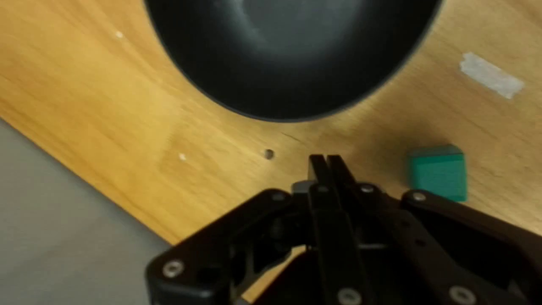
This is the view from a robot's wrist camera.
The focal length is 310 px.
(1) Note to self: check how much farther point (92, 251) is from the camera than point (413, 167). I need it in centimeters. No need to be exact. Format: JSON
Solution: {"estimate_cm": 9}
(2) Note to self: check how much farther point (16, 179) is from the camera than point (406, 237). I need it in centimeters. No need to be exact. Format: JSON
Solution: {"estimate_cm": 23}
(3) Need depth of point (125, 71) from the camera. I need it in centimeters. No need to be exact. Format: JSON
Solution: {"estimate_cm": 29}
(4) Would point (59, 16) be more than 69 cm from the camera in this shot? Format: JSON
Solution: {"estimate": false}
